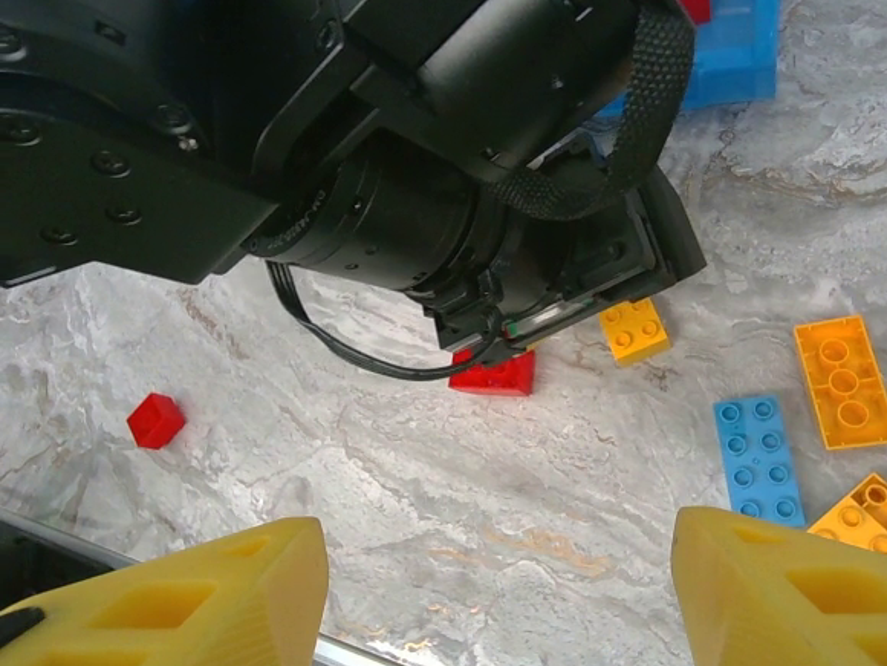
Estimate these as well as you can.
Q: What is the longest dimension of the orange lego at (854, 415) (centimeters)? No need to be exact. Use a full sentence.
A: Taking its longest dimension, the orange lego at (854, 415) measures about 6 cm.
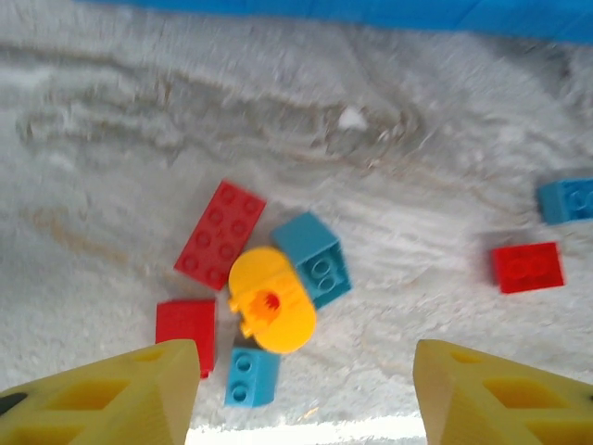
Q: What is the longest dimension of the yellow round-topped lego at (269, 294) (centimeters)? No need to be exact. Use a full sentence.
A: Taking its longest dimension, the yellow round-topped lego at (269, 294) measures about 6 cm.
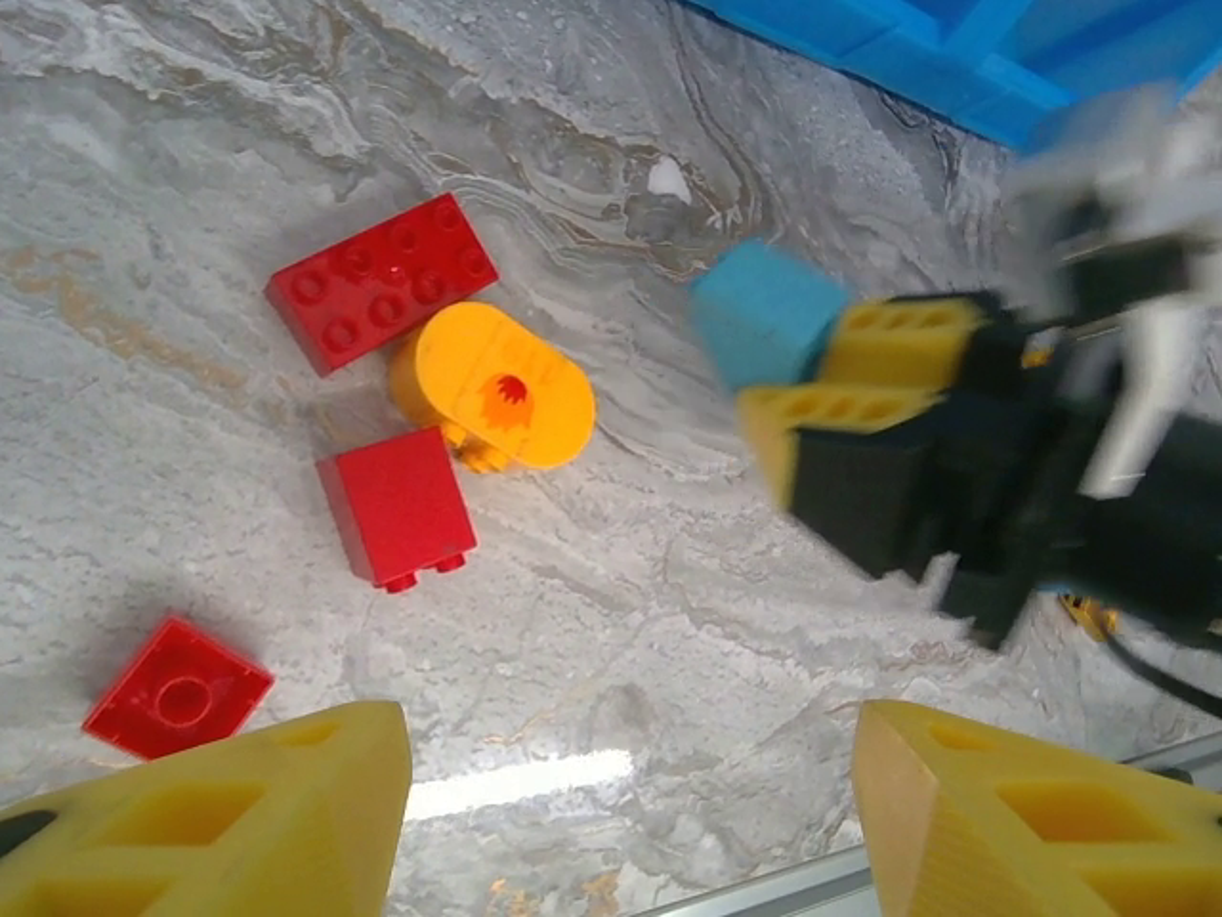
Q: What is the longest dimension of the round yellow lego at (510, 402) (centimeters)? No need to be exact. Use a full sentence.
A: Taking its longest dimension, the round yellow lego at (510, 402) measures about 6 cm.
